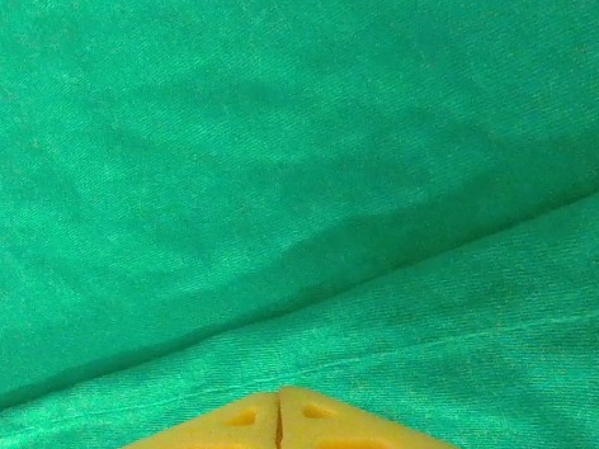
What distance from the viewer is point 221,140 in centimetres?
12.0

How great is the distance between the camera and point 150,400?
144 millimetres

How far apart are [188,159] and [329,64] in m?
0.043

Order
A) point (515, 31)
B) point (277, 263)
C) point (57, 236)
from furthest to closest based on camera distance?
point (57, 236)
point (277, 263)
point (515, 31)

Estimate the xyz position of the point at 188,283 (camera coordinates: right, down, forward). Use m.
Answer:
(-0.030, 0.016, 0.132)

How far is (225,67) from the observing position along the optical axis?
11.6cm

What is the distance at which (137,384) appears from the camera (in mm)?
145

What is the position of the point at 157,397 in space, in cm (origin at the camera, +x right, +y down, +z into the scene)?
(-4.2, 5.1, 14.3)

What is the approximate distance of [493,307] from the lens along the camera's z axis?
0.101 meters

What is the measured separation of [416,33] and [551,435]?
0.086 m

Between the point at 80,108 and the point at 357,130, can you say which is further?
the point at 80,108

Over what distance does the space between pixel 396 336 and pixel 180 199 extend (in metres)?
0.063

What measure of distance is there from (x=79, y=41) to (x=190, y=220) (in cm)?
5.7

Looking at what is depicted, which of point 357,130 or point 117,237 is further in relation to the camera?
point 117,237

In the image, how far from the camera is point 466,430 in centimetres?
11.0

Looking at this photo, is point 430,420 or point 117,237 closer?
point 430,420

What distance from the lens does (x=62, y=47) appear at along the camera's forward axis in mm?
132

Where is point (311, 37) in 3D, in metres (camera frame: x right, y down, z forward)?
(0.003, -0.040, 0.107)

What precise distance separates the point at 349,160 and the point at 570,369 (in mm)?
61

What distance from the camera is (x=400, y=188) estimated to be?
10.6 cm

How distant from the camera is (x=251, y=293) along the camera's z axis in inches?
4.93

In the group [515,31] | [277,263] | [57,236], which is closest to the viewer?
[515,31]

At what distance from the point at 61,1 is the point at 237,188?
0.071 meters
